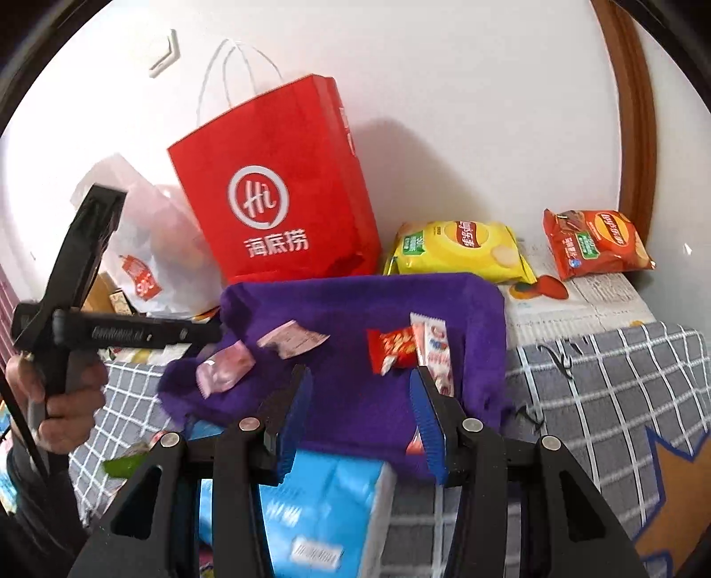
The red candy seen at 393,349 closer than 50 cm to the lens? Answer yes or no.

yes

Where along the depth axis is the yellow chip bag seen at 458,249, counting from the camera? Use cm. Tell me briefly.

The depth of the yellow chip bag seen at 458,249 is 31.6 cm.

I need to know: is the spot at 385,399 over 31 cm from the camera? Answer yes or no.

no

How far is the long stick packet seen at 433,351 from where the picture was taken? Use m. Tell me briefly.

The long stick packet seen at 433,351 lies at roughly 0.214 m from the camera.

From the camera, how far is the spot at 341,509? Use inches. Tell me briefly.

The spot at 341,509 sits 4.4 in from the camera.

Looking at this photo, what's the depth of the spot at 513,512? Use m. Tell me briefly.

The z-distance from the camera to the spot at 513,512 is 0.121 m.

